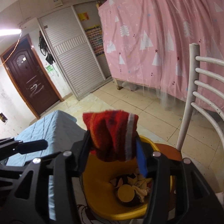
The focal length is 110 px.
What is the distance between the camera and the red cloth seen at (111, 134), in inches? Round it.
I'd say 4 in.

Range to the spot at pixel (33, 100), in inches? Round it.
83 in, roughly.

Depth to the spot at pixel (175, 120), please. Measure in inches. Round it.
I'd say 39 in.

